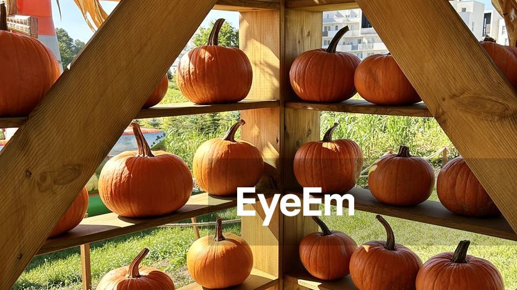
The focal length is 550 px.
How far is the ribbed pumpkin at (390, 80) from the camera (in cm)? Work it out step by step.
Edge pixels: (355, 88), (414, 89)
True span ≈ 22.1 cm
Apparent span = √((414 − 355)² + (89 − 88)²) = 59 px
Distance = focal length × true span ÷ apparent span = 550 × 22.1 ÷ 59 = 206.0 cm
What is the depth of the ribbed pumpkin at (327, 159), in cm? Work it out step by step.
Edge pixels: (335, 123), (335, 193)
True span ≈ 29.8 cm
Apparent span = 193 − 123 = 70 px
Distance = focal length × true span ÷ apparent span = 550 × 29.8 ÷ 70 = 234.1 cm
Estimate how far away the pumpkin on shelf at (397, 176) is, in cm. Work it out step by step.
Edge pixels: (367, 177), (435, 177)
True span ≈ 26.6 cm
Apparent span = 435 − 367 = 68 px
Distance = focal length × true span ÷ apparent span = 550 × 26.6 ÷ 68 = 215.1 cm
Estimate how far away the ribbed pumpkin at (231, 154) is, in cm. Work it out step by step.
Edge pixels: (195, 182), (258, 150)
True span ≈ 29.5 cm
Apparent span = √((258 − 195)² + (182 − 150)²) = 71 px
Distance = focal length × true span ÷ apparent span = 550 × 29.5 ÷ 71 = 228.5 cm
